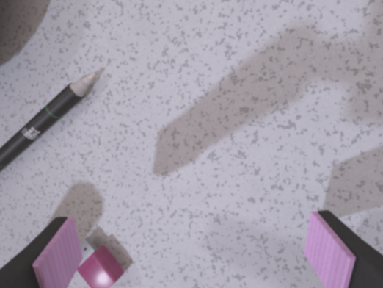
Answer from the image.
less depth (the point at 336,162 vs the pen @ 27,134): point at 336,162
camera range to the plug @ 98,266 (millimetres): 130
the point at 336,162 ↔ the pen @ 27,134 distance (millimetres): 161
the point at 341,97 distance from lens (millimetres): 107
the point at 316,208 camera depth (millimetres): 112
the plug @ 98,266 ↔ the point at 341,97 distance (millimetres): 146
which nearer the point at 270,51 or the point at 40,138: point at 270,51
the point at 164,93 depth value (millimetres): 127
